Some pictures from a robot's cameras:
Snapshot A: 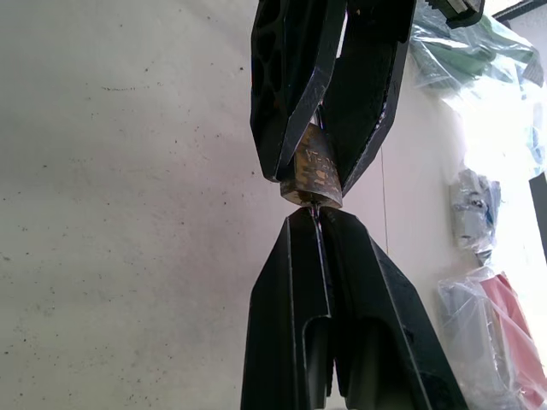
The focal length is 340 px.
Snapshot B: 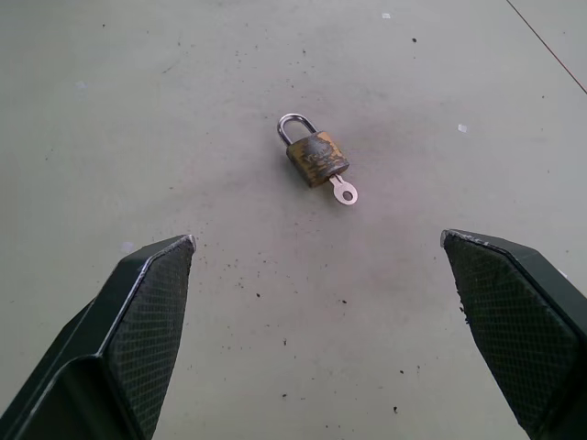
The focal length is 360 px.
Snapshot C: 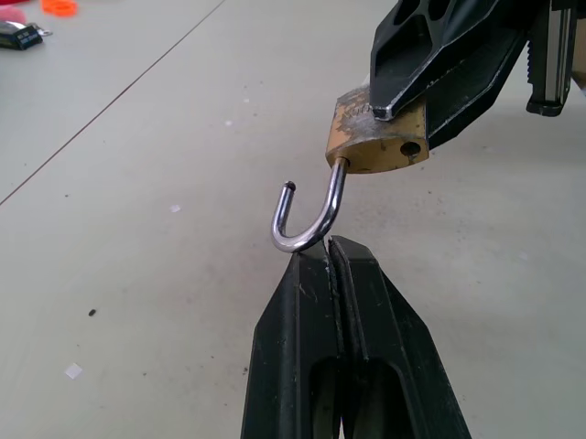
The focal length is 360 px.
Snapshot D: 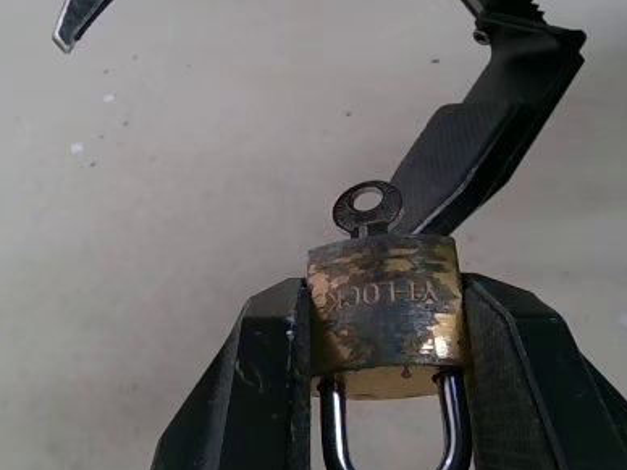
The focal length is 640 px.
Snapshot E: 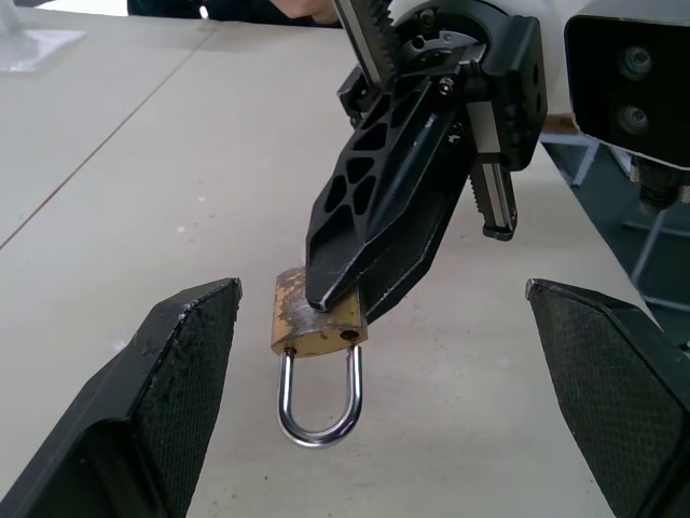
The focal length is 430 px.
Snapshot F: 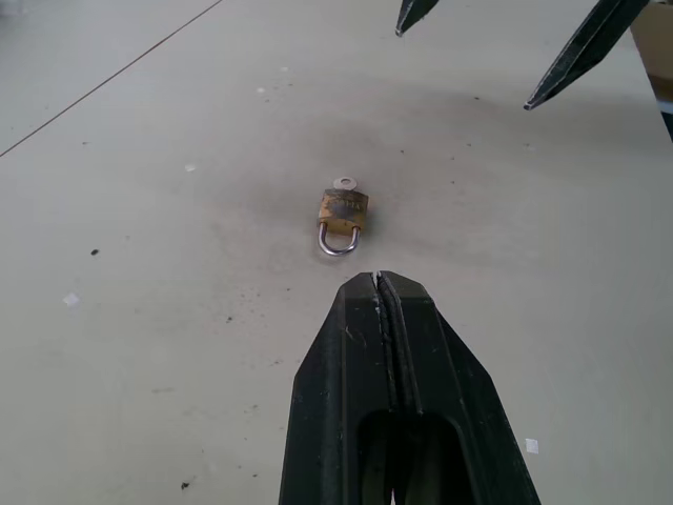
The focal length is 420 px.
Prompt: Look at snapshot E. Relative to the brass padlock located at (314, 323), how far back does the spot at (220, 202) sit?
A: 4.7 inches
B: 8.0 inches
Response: B

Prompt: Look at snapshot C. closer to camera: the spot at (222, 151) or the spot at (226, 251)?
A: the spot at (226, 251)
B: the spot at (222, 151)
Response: A

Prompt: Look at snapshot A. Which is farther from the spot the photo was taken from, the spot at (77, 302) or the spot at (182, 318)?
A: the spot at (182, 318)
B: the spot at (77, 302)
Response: A

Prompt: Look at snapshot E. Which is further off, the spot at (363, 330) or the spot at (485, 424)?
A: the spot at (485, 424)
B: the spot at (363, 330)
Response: A

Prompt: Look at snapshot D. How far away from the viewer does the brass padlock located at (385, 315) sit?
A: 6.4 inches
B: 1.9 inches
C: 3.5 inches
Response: C

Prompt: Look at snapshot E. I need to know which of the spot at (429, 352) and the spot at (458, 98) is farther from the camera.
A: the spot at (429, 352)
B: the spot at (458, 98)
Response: A

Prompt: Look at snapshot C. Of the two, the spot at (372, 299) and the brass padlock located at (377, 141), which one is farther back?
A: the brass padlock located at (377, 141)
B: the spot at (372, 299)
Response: A

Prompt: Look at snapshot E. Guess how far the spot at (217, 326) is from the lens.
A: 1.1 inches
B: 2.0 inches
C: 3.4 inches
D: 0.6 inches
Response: C

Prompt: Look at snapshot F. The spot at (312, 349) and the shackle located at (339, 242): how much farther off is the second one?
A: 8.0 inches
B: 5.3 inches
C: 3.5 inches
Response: B

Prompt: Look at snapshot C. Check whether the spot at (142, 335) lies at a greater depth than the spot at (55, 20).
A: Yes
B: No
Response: B

